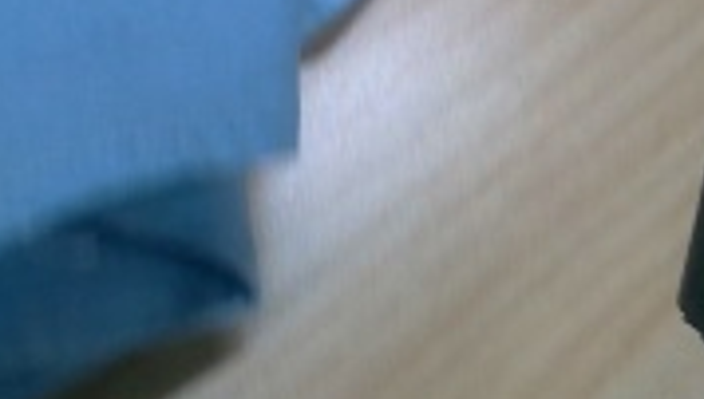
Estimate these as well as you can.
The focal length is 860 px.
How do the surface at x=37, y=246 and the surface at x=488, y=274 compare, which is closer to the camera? surface at x=37, y=246
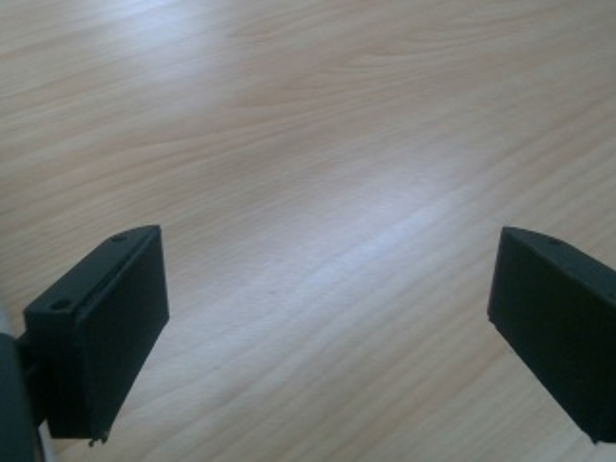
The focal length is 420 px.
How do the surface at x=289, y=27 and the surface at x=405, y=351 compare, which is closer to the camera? surface at x=405, y=351
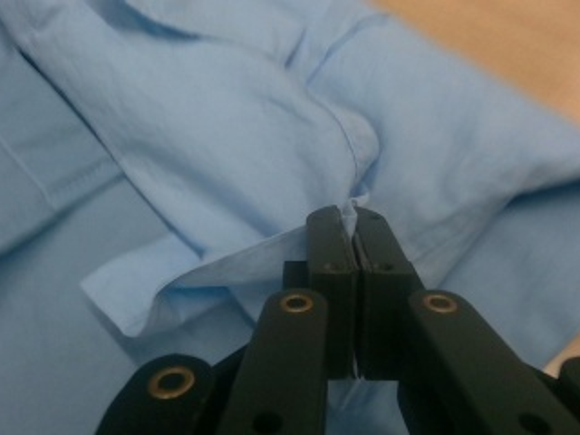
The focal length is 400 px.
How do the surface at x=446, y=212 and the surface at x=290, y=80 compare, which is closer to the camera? surface at x=446, y=212
